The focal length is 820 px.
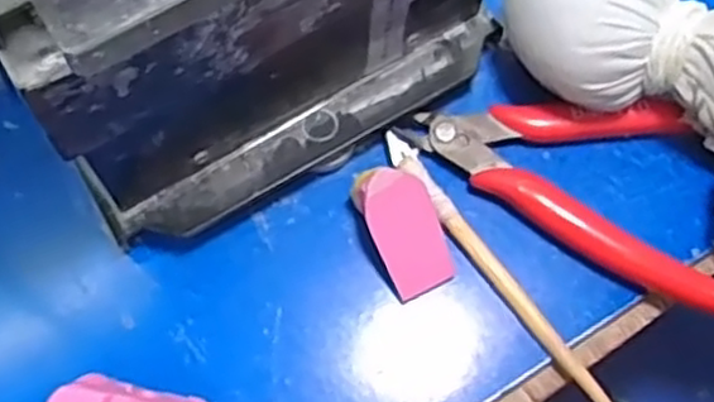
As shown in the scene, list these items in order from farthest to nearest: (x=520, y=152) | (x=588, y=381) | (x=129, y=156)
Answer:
(x=520, y=152), (x=588, y=381), (x=129, y=156)

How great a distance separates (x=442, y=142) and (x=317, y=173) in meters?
0.046

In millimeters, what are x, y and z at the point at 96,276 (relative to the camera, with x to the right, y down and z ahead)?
(-91, 26, 281)

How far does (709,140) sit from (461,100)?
0.279 feet

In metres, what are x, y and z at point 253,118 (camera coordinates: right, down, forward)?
(-0.035, -0.028, 0.272)

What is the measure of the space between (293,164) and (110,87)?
0.302 feet

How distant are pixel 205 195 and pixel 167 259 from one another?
28 mm

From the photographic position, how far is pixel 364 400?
267 mm

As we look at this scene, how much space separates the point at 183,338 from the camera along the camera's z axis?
0.272 meters

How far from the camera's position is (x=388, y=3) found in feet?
0.846

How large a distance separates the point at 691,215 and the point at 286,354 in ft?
0.485

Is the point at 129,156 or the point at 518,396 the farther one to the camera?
the point at 518,396

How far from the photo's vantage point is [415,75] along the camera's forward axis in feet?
0.962

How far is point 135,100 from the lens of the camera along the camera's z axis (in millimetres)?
209

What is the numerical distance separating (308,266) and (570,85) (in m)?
0.106

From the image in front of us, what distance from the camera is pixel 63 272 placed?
28.2 cm

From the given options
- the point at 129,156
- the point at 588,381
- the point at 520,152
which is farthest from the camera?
the point at 520,152

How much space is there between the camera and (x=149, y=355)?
270 mm

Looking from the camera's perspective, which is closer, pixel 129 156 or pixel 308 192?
pixel 129 156

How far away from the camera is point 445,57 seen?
29.6cm

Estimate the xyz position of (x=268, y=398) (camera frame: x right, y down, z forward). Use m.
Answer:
(-0.029, 0.063, 0.266)

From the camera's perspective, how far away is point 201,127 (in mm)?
255
